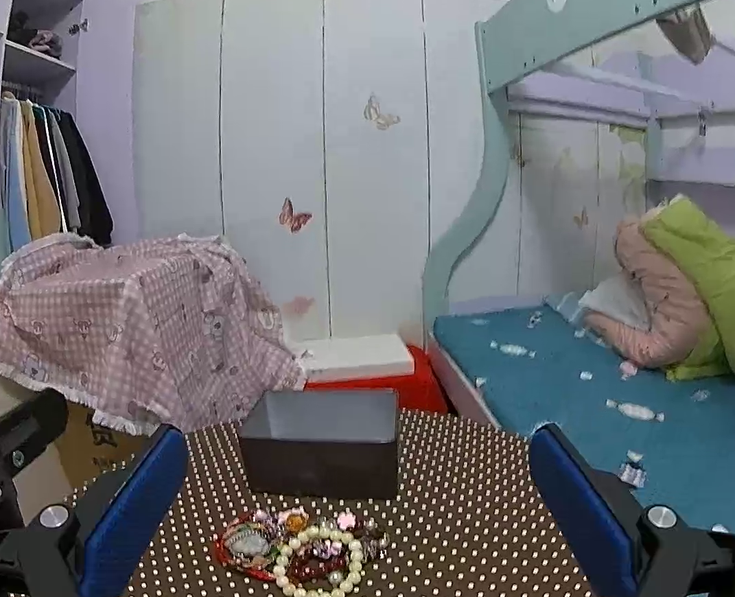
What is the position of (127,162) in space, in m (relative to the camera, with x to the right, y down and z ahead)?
(-0.906, -0.521, 1.368)

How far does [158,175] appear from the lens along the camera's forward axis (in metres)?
1.45

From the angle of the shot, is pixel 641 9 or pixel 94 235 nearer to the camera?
pixel 641 9

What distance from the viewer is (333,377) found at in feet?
4.61

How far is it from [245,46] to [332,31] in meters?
0.34

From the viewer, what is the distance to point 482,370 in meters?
1.24

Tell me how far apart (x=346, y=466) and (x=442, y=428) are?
6.35 inches

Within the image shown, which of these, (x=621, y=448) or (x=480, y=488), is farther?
(x=621, y=448)

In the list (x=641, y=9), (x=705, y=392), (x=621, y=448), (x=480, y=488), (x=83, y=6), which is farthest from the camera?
(x=83, y=6)

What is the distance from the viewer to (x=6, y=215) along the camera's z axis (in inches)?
34.35

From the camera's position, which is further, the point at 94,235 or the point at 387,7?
the point at 387,7

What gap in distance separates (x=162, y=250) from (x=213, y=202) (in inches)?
16.86

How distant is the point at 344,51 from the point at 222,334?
1133mm

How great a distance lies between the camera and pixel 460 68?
1.49 meters

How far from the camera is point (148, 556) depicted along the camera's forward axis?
0.27m

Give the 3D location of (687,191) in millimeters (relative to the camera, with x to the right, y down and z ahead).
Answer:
(1388, -470, 1409)

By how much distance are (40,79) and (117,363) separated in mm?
1281

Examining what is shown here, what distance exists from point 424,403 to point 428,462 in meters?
1.05

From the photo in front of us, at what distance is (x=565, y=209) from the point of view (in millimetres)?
1671

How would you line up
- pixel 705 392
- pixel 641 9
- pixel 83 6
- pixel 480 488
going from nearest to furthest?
pixel 480 488 < pixel 641 9 < pixel 705 392 < pixel 83 6

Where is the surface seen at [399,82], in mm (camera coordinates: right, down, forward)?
(125, -833, 1486)

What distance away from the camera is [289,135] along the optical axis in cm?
149.4

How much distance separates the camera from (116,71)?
126.3 cm
